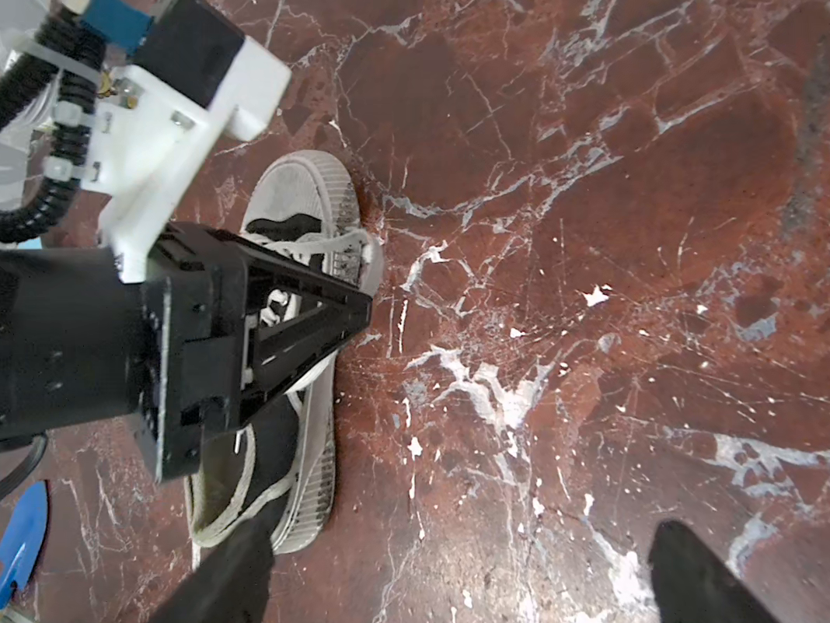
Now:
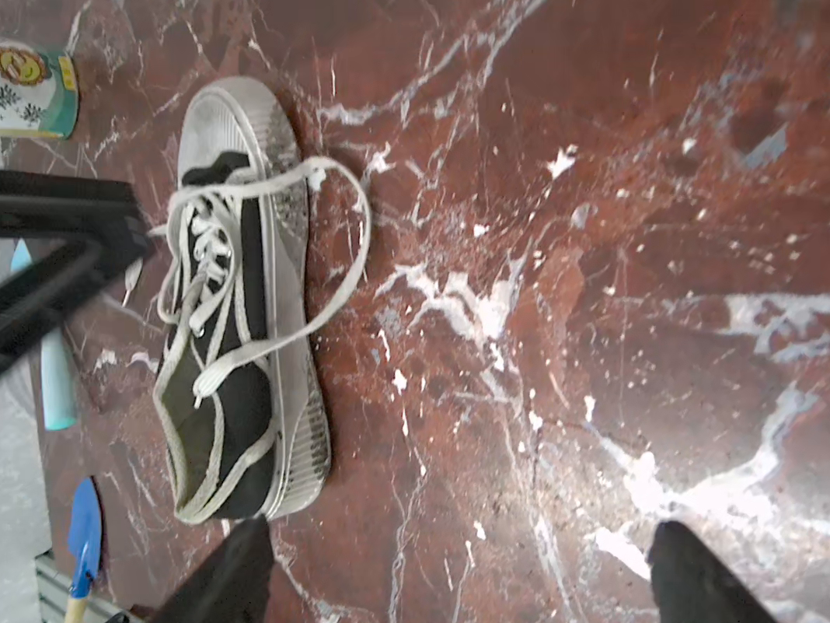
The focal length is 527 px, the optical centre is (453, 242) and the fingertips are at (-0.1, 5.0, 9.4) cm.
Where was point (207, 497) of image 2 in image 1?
[226, 523]
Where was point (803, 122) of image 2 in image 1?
[790, 315]
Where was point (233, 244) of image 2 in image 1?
[295, 297]
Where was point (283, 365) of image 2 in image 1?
[311, 412]
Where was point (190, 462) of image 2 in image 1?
[208, 487]
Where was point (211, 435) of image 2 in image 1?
[240, 465]
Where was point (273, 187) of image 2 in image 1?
[335, 253]
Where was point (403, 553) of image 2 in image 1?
[386, 610]
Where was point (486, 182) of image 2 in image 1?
[528, 295]
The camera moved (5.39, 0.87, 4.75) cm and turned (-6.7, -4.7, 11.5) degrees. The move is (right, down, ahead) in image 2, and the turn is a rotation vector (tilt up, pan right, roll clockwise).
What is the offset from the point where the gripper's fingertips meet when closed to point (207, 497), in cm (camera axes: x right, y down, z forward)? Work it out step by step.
Same point in image 1: (226, 523)
Lens distortion: small
Without the rotation = (226, 523) rotated by (6.7, 4.7, -11.5) degrees = (335, 474)
Parallax in x = 335 - 207 = 128 px
Pixels from centre = 335 - 453 = -118 px
Depth = (focal length · move right - pixels from centre · move ahead) / parallax = (527 · 5.39 - (-118) · 4.75) / 128 = (2840.53 - (-560.5)) / 128 = 3401.03 / 128 = 26.6 cm
Right of the camera ≈ -12.4 cm
Down from the camera ≈ 12.0 cm
From the fingertips = (right, down, depth) - fingertips = (-12.4, 12.0, 26.6) - (-0.1, 5.0, 9.4) = (-12.3, 7.0, 17.2) cm
Between the fingers? no
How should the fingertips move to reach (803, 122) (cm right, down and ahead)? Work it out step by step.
Same point in image 1: (790, 315)
Lens distortion: small, but non-square pixels can throw off triangulation
Depth ≈ 17.9 cm
Right of the camera ≈ 12.0 cm
Down from the camera ≈ -3.8 cm
From the fingertips = (right, down, depth) - fingertips = (12.0, -3.8, 17.9) - (-0.1, 5.0, 9.4) = (12.1, -8.8, 8.5) cm
Between the fingers? no
